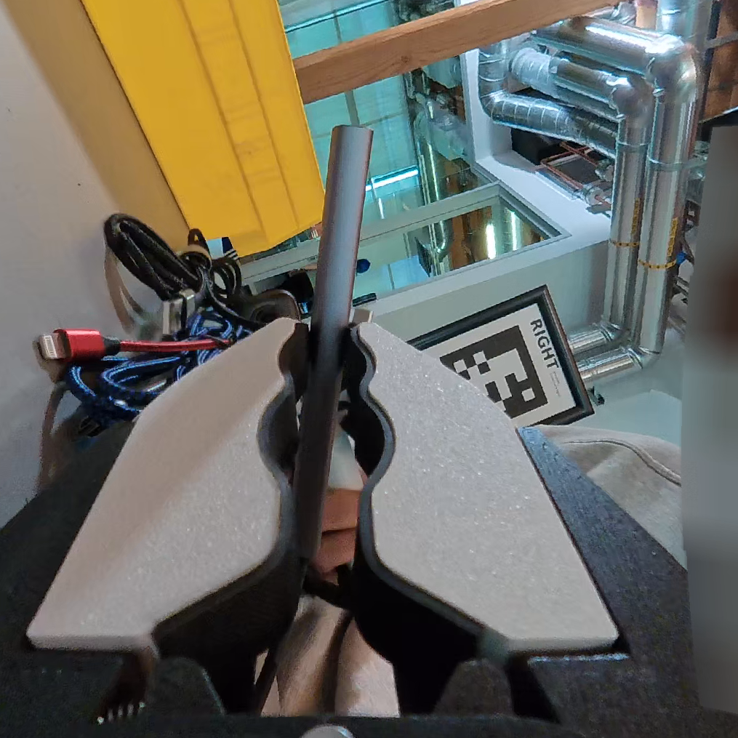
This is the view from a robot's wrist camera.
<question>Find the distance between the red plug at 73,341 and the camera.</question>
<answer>5.7 in or so.</answer>
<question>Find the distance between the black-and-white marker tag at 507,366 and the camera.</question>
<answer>41.1 in or so.</answer>
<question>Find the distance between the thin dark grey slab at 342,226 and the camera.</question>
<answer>5.0 in or so.</answer>
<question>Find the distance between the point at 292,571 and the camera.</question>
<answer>3.0 in or so.</answer>
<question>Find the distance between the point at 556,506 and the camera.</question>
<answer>3.2 in or so.</answer>
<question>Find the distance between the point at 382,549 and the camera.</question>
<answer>2.9 in or so.</answer>
